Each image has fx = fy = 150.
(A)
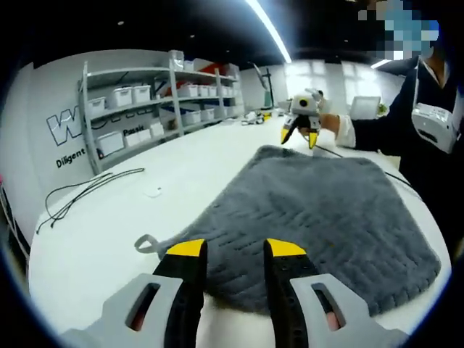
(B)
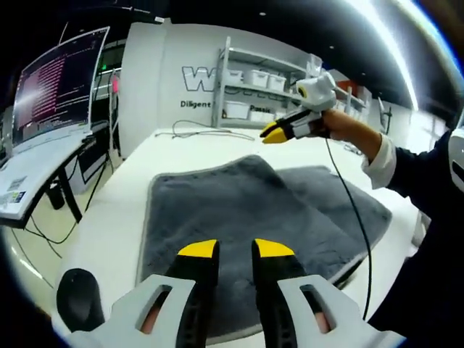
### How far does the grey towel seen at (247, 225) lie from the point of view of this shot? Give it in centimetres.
22.7

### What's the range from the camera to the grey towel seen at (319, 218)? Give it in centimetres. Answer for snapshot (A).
16.5

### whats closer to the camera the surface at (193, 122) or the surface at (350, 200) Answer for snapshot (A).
surface at (350, 200)

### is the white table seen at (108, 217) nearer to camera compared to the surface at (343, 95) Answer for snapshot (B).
yes

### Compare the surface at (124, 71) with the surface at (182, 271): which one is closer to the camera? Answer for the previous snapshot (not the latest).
surface at (182, 271)

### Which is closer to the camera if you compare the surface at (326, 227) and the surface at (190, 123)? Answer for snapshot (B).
surface at (326, 227)

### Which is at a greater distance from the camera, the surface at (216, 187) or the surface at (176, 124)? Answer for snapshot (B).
surface at (176, 124)

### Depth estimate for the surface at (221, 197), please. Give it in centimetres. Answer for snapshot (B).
28.9

